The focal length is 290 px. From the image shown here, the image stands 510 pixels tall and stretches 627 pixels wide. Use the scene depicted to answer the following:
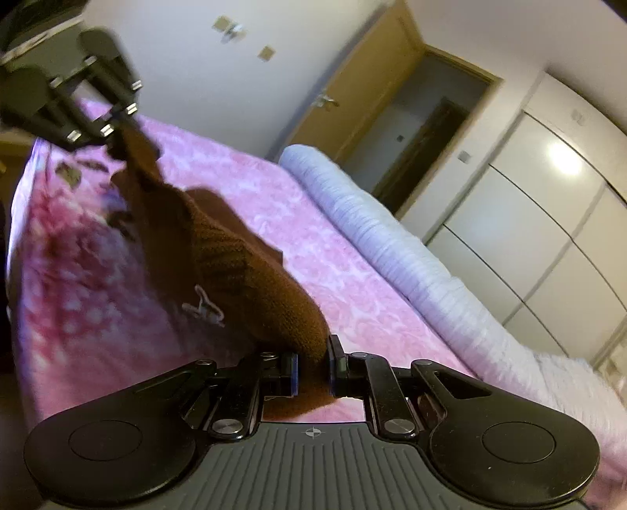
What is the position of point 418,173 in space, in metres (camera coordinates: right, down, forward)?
(1.011, -0.964, 2.632)

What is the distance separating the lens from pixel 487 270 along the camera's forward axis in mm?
1679

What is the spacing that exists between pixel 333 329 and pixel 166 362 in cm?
26.7

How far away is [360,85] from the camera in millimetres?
1666

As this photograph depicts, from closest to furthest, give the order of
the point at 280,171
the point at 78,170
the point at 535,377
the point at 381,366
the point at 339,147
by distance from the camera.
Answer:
the point at 381,366, the point at 78,170, the point at 535,377, the point at 280,171, the point at 339,147

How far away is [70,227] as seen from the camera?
0.717ft

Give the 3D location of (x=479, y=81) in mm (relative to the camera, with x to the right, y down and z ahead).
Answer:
(1334, -1546, 1716)

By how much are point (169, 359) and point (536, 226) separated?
2054 millimetres

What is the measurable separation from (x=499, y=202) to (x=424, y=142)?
4.106ft

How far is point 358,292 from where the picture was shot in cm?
59.8

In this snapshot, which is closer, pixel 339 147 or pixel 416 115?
pixel 339 147

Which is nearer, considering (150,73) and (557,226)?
(150,73)

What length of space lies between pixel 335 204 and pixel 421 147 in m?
2.217

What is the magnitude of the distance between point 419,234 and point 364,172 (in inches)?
48.25

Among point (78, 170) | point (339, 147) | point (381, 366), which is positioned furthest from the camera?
point (339, 147)

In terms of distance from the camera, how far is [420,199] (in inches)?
74.75

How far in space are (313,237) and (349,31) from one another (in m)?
1.676

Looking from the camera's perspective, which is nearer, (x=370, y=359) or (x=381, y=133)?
(x=370, y=359)

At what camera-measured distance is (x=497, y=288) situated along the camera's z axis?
1636mm

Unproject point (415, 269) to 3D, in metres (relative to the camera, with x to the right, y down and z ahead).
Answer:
(0.266, -0.006, 0.745)

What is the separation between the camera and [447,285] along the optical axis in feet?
2.398

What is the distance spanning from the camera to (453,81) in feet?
6.221

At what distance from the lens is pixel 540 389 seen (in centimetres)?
53.4
